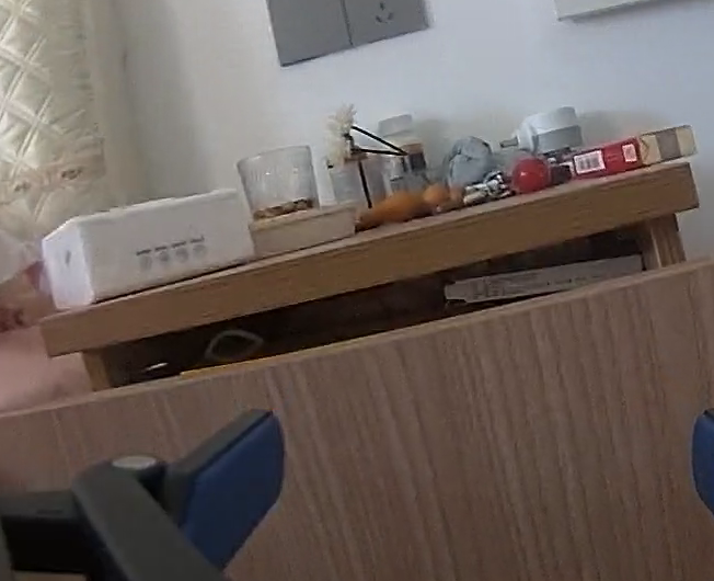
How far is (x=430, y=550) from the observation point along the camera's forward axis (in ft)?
0.911

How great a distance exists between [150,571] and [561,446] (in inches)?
8.22

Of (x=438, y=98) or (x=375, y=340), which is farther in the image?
(x=438, y=98)

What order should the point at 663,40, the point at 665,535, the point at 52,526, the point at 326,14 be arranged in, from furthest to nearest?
1. the point at 326,14
2. the point at 663,40
3. the point at 665,535
4. the point at 52,526

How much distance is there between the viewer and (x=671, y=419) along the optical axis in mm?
253

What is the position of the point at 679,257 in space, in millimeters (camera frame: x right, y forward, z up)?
(174, 416, 17)

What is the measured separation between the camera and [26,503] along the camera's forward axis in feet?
0.304

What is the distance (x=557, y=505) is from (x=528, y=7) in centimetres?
72.0

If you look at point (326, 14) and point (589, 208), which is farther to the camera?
point (326, 14)

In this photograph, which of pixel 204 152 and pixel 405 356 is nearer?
pixel 405 356

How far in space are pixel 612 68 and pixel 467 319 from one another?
26.80 inches

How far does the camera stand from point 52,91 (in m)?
0.838

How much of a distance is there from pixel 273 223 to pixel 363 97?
1.049 ft

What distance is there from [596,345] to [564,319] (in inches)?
0.54

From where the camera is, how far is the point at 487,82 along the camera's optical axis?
0.878 meters

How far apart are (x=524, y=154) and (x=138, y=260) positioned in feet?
1.436

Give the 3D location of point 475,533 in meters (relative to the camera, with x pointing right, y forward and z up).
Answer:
(0.039, 0.273, -0.085)

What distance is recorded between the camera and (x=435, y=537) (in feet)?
0.908

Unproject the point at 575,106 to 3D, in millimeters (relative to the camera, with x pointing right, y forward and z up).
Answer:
(240, 863, 204)

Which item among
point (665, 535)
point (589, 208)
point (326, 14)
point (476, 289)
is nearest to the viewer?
point (665, 535)

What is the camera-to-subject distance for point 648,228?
422 millimetres

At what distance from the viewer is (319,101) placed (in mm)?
917

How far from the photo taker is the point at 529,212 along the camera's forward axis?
1.397 feet
